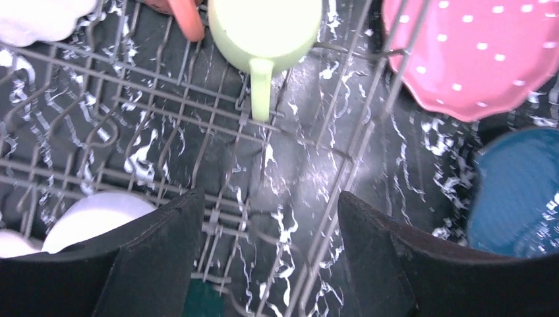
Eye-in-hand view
Could you work out how far sideways the hand must move to line up with the dish rack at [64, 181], in centimetres? Format: JSON Count right as positive.
Answer:
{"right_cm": -19.8}
Should you shift left or right to be lined up with the pink dotted plate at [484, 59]? Format: JSON
Answer:
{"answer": "right"}
Say how far the tool tip is from the yellow-green mug. (in centimetres) Format: JSON
Answer:
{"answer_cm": 9.1}
Along the tool's pointing axis, how far past the tip is the dish rack, in centimetres? Format: JSON
Answer:
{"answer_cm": 7.5}
